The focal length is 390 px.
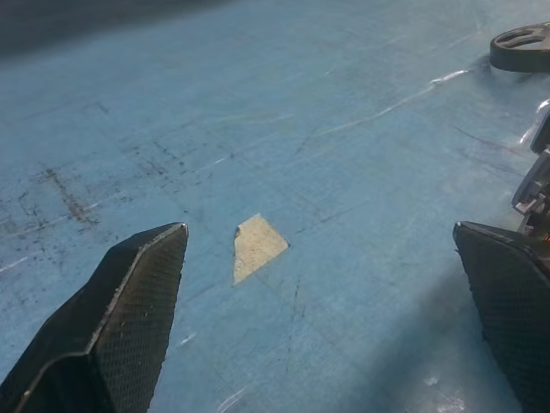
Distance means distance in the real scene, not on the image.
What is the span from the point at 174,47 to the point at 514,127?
256 millimetres

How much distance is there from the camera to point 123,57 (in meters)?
0.304

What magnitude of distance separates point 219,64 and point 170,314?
242 millimetres

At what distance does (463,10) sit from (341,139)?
0.278 m

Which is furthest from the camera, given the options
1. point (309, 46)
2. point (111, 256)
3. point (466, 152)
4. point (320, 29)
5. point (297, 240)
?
point (320, 29)

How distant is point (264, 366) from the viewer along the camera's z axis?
5.01 inches

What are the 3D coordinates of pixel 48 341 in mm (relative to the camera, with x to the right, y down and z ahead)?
(-35, 21, 60)

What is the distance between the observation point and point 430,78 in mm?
281

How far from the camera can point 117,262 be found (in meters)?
0.076

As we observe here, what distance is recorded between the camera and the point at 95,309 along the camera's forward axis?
6.5 centimetres

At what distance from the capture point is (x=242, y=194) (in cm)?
18.8

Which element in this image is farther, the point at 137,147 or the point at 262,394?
the point at 137,147

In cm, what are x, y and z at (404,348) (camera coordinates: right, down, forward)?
(4.3, 4.8, 13.1)

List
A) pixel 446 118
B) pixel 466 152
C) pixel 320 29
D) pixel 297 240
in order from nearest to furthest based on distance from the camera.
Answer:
pixel 297 240 → pixel 466 152 → pixel 446 118 → pixel 320 29

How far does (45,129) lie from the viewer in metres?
0.230

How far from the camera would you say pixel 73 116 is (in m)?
0.240

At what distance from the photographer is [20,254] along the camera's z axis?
6.35 inches

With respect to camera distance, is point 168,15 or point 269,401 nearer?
point 269,401

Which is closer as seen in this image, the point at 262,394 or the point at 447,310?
the point at 262,394

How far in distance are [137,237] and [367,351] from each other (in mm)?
85

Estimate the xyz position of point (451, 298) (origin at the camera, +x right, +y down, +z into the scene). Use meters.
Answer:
(0.066, 0.034, 0.146)

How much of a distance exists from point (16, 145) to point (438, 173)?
9.07 inches

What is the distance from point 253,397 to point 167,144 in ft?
0.474
